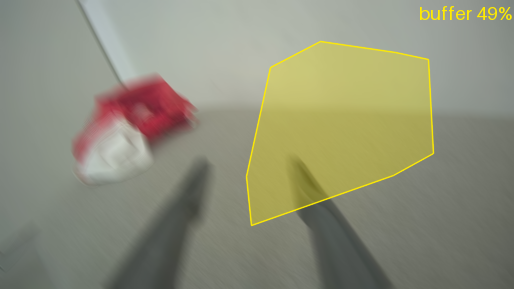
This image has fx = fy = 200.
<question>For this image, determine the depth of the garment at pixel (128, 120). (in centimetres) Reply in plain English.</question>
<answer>From where the picture was taken, the garment at pixel (128, 120) is about 41.5 cm away.</answer>
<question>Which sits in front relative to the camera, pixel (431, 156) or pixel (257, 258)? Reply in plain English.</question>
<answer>Comparing how far pixel (431, 156) and pixel (257, 258) are from the camera, the nearer is pixel (257, 258).</answer>
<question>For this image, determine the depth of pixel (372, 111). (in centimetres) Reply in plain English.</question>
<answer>The distance from the camera to pixel (372, 111) is 35.0 cm.</answer>
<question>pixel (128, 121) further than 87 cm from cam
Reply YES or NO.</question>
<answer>NO</answer>
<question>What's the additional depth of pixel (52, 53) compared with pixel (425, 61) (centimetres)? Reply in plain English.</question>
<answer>Behind pixel (425, 61), at a greater camera distance, sits pixel (52, 53), by 30.7 cm.</answer>
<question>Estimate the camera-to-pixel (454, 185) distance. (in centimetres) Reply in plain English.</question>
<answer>The depth of pixel (454, 185) is 18.3 cm.</answer>
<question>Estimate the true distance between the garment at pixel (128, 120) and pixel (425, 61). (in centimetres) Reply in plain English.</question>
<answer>A string stretched from the garment at pixel (128, 120) to pixel (425, 61) would measure 65.2 cm.</answer>
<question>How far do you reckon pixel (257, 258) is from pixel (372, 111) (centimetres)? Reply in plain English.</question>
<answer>Between pixel (257, 258) and pixel (372, 111), the distance is 32.3 cm.</answer>
